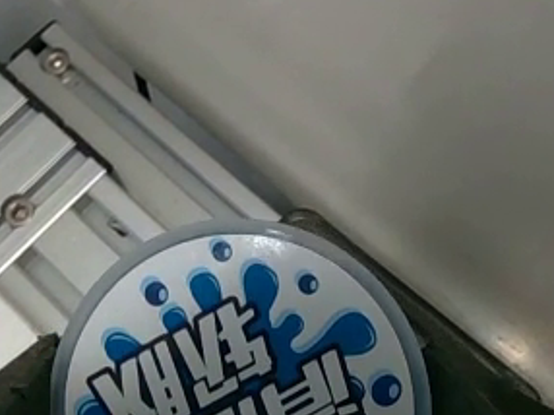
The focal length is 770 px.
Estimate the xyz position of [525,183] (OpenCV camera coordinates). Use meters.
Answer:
(0.058, -0.005, 0.179)

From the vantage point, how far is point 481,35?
14.5cm

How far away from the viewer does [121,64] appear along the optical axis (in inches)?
13.28

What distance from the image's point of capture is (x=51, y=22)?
361 millimetres

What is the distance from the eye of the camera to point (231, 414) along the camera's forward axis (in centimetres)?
11.5

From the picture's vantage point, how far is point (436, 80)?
0.17 m

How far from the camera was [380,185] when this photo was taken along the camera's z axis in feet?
0.81

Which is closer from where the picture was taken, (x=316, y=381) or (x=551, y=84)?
(x=316, y=381)

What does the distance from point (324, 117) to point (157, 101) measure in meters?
0.13

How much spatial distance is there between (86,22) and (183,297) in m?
0.24

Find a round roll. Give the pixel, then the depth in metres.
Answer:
[237, 412], 0.115 metres

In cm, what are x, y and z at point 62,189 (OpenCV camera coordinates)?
(-8.4, -0.7, 29.9)

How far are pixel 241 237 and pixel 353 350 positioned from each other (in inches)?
0.96

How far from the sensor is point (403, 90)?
18.3 cm

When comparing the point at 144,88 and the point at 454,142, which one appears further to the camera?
the point at 144,88

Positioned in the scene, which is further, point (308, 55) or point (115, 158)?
point (115, 158)

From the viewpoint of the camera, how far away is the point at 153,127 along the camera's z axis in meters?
0.34
